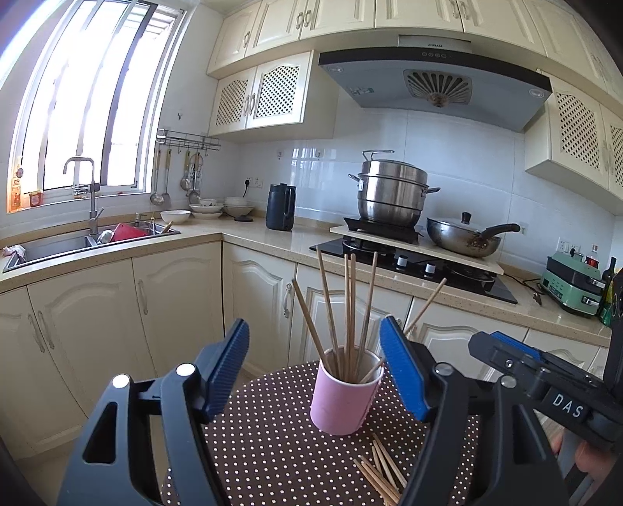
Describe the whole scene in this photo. A kitchen with cream cabinets has a sink under a bright window and a stove with cookware on it below a range hood. In front, a pink cup holding several wooden sticks stands on a brown surface with white dots, with more sticks lying beside it. Dark gripper parts with blue pads show at the bottom of the view.
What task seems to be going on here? Wooden sticks seem to be getting placed into or taken out of a pink cup.
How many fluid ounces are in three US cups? 24 fluid ounces
does the round brown polka-dot table at (x=272, y=447) exceed 17 cm in distance from the camera yep
Of the two, the surface at (x=320, y=283) and the surface at (x=205, y=338), which is closest to the camera? It looks like the surface at (x=320, y=283) is nearer.
Is the wok at (x=465, y=235) at a shallower depth than the pink cup at (x=345, y=393)? nope
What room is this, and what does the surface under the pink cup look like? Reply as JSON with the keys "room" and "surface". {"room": "kitchen", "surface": "brown with white polka dots"}
quick q: the steel pot at (x=391, y=194) under 40 cm from the cam? nope
